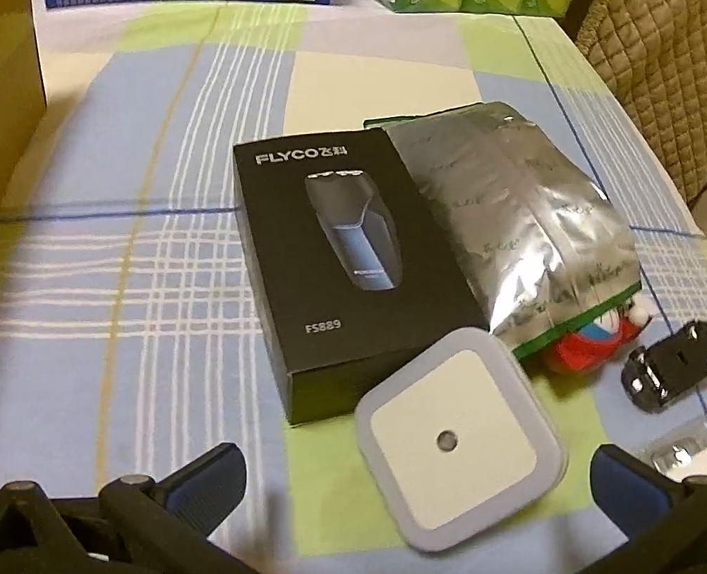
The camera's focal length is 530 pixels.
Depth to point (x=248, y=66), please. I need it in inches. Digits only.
14.1
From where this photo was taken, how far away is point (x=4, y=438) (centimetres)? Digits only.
18.0
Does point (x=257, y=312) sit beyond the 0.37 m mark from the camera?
no
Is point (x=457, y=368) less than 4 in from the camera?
no
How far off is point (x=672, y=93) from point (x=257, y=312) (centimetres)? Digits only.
75.0
